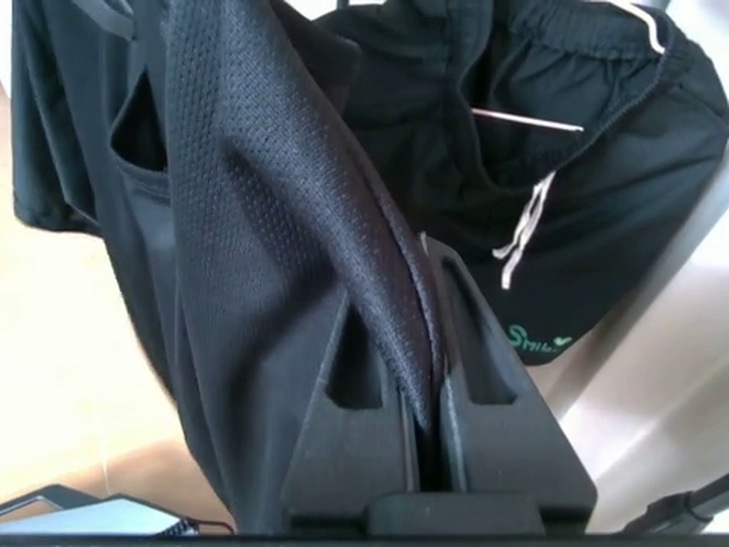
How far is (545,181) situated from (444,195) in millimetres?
96

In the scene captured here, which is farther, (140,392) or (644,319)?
(140,392)

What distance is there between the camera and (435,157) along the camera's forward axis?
18.47 inches

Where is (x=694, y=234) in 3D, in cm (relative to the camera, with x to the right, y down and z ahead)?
(33.4, -3.9, 48.5)

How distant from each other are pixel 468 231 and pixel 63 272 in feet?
4.160

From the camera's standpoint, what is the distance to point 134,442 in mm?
1101

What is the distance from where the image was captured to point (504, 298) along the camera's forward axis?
0.599 metres

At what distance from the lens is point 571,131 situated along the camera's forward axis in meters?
0.477

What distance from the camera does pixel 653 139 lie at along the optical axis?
0.440 meters

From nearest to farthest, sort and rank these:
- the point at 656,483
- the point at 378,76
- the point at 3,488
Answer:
the point at 378,76
the point at 656,483
the point at 3,488

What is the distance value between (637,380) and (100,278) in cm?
131.7

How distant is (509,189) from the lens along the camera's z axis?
0.466 meters

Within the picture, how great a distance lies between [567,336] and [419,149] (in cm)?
34.8

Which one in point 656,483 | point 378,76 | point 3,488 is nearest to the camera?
point 378,76

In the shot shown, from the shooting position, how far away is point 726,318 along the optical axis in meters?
0.513

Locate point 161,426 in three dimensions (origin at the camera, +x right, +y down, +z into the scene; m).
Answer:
(-0.469, 0.354, 1.129)

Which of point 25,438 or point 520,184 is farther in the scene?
point 25,438

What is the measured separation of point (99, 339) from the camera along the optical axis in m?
1.248

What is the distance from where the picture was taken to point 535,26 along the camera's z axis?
0.429m

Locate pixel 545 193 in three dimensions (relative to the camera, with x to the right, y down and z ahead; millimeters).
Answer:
(176, -77, 471)

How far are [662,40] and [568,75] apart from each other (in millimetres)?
77

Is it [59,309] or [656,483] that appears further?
[59,309]

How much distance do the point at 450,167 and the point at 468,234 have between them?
87mm
